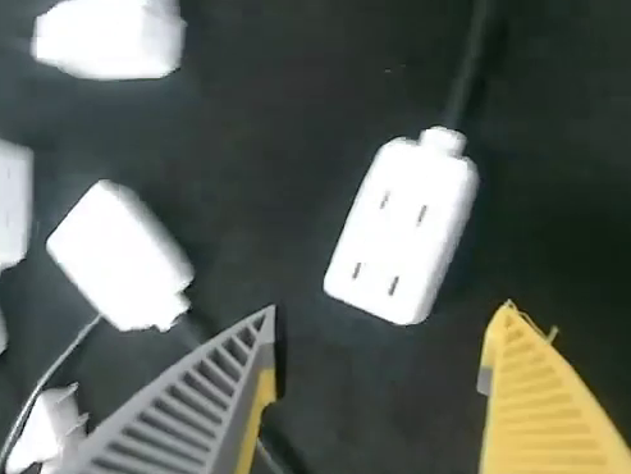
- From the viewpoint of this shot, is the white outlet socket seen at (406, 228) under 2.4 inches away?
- no
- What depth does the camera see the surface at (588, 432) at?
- Looks like 3.5 inches.
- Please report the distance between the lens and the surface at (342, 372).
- 7.7 inches, roughly.
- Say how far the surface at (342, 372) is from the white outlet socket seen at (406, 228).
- Approximately 2.6 inches.
